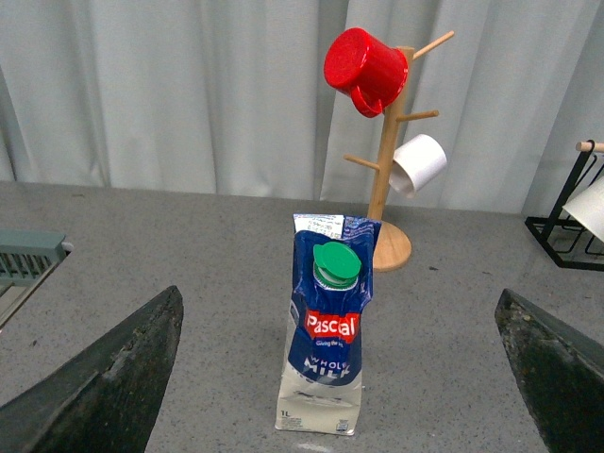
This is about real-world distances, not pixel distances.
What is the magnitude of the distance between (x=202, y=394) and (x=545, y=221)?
0.654 meters

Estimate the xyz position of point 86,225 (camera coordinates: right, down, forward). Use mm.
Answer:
(-351, -13, 611)

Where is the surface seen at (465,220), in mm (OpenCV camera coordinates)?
(301, -23, 689)

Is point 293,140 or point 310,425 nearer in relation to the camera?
point 310,425

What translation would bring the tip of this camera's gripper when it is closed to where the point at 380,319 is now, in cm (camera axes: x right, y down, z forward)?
(8.9, 9.1, 37.2)

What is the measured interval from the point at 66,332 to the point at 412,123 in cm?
57.3

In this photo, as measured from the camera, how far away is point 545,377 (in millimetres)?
81

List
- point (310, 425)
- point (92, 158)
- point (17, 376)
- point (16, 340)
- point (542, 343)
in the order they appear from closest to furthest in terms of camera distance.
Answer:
1. point (542, 343)
2. point (310, 425)
3. point (17, 376)
4. point (16, 340)
5. point (92, 158)

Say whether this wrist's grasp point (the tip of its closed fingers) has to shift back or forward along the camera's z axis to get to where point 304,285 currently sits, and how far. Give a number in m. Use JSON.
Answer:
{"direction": "forward", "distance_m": 0.148}

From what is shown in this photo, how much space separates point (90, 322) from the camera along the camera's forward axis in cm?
44.4

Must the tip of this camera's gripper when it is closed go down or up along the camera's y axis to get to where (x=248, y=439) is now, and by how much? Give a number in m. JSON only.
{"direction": "down", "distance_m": 0.170}

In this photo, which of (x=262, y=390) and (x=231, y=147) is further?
(x=231, y=147)

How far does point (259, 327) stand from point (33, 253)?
0.369 meters

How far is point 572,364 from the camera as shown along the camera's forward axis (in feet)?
0.245

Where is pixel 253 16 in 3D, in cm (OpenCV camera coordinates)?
(-7.2, -32.2, 55.7)

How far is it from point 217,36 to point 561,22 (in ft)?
1.671

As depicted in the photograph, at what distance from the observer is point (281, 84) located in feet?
1.980

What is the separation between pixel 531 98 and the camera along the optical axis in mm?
600

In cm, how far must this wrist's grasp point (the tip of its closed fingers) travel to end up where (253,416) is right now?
30.7

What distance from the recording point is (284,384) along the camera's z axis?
0.994 ft

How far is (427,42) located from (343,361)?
0.519 meters

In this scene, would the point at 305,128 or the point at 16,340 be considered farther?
the point at 305,128

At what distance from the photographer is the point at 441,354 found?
434mm

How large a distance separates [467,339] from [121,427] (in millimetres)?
459

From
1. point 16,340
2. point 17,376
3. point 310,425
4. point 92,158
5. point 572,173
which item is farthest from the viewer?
point 92,158

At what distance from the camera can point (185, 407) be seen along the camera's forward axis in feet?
1.189

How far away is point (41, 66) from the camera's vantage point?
602 millimetres
